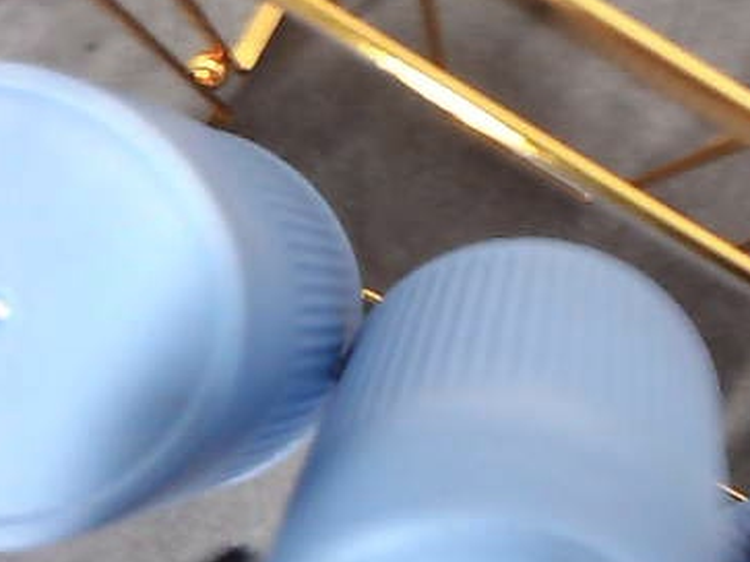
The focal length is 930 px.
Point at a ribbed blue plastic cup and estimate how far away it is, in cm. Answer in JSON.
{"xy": [98, 300], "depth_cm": 10.5}
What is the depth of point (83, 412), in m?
0.105
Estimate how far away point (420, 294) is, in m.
0.136
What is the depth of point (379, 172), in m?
0.252
